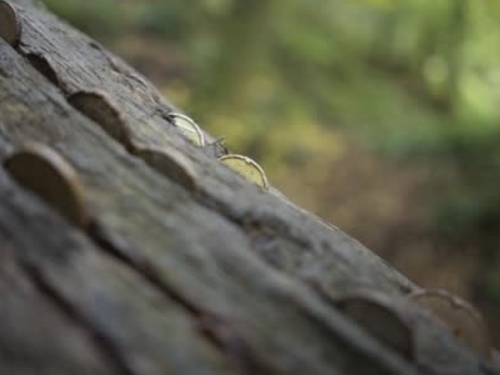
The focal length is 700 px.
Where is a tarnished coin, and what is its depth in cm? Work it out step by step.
Location: (49, 181)
Edge pixels: (19, 150), (89, 216)
Size in the image = √((89 − 19)² + (216 − 150)²) = 96 px
True size ≈ 2.3 cm
Depth = focal length × true size / size in the image = 700 × 2.3 / 96 = 16.8 cm
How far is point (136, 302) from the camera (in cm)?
15.9
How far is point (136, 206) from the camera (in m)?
0.18
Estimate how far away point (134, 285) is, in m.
0.16
